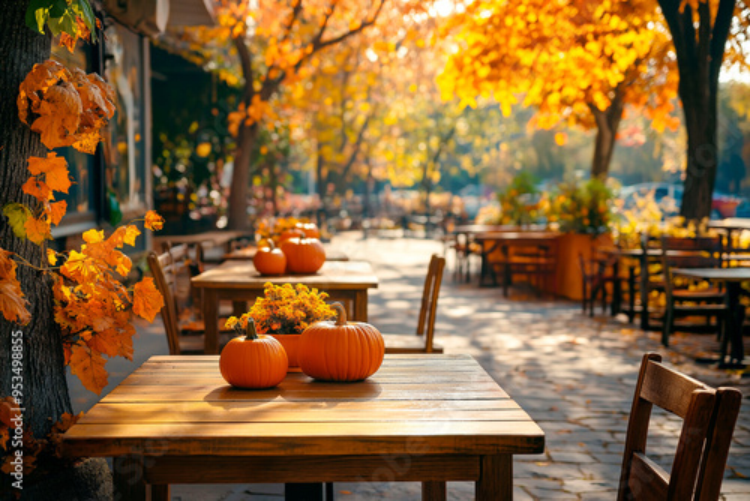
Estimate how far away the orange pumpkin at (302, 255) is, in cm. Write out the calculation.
Edges: (282, 251), (325, 251)
Physical span ≈ 31.7 cm
Apparent span = 325 - 282 = 43 px
Focal length ≈ 840 px
Distance from the camera = focal length * physical span / apparent span = 840 * 31.7 / 43 = 619.3 cm
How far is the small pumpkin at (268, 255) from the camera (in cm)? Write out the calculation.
Edges: (269, 239), (269, 275)
Physical span ≈ 26.0 cm
Apparent span = 275 - 239 = 36 px
Distance from the camera = focal length * physical span / apparent span = 840 * 26.0 / 36 = 606.7 cm
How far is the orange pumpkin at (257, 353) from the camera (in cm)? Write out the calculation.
Edges: (229, 340), (279, 384)
Physical span ≈ 21.8 cm
Apparent span = sqrt((279 - 229)^2 + (384 - 340)^2) = 67 px
Distance from the camera = focal length * physical span / apparent span = 840 * 21.8 / 67 = 273.3 cm
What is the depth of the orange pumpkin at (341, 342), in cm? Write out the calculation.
Edges: (298, 344), (384, 344)
Physical span ≈ 30.1 cm
Apparent span = 384 - 298 = 86 px
Distance from the camera = focal length * physical span / apparent span = 840 * 30.1 / 86 = 294.0 cm
